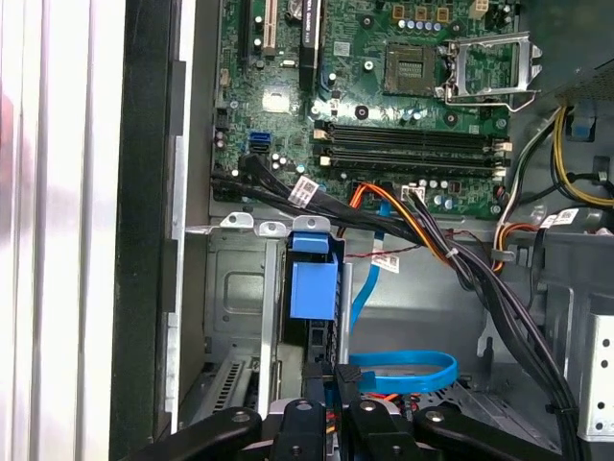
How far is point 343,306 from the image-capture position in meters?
0.189

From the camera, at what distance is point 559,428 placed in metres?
0.210

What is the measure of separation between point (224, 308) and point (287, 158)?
139 millimetres

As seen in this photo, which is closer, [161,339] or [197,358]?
[161,339]

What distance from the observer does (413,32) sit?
315mm

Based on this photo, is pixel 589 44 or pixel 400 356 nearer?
pixel 400 356

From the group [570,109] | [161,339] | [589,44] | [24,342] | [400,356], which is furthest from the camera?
[24,342]

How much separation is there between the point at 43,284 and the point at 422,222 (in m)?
0.324

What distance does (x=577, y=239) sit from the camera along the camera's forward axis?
232mm

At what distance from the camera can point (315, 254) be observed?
0.594 feet

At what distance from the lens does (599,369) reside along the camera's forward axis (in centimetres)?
17.8

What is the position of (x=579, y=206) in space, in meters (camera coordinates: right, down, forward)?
(0.234, -0.024, 0.321)

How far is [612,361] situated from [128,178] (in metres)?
0.235

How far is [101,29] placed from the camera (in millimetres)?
325

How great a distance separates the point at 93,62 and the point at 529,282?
0.390 meters

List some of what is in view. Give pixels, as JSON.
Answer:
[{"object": "blue flat cable", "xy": [409, 384]}]

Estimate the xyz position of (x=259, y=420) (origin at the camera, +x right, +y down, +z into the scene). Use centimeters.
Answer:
(-1.3, 5.2, 10.7)

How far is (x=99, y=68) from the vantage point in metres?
0.326
